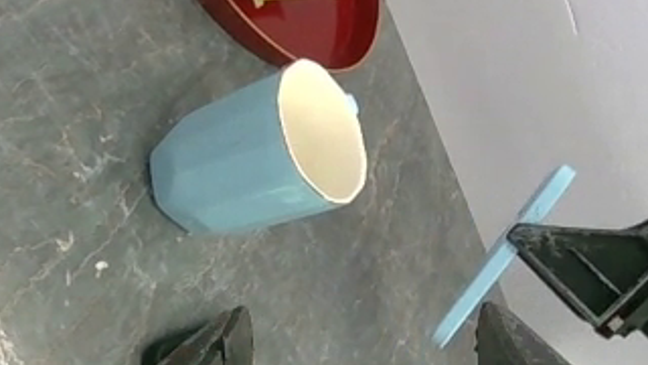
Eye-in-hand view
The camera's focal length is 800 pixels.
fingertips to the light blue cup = 10.7 inches
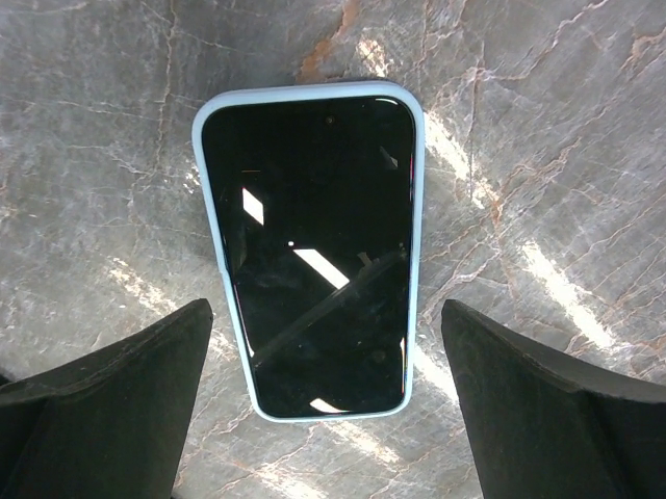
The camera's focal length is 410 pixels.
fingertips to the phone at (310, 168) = 2.0 inches
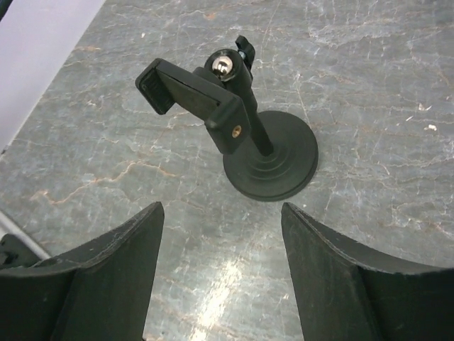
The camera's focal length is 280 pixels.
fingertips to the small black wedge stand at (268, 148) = 6.6 inches
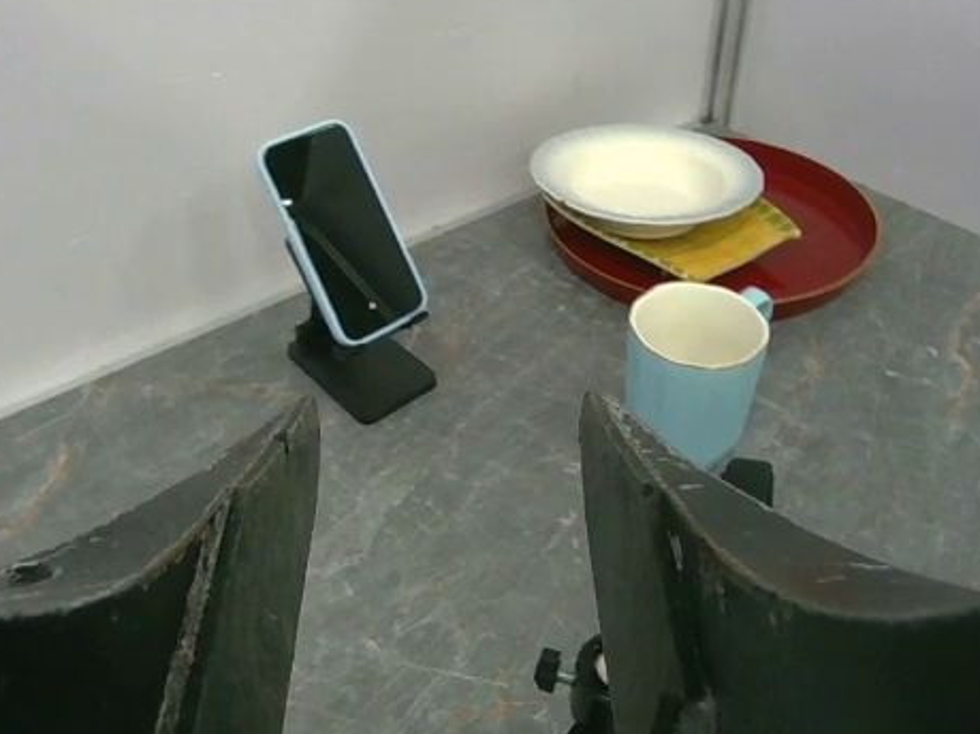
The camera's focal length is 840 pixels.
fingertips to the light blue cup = 16.0 inches
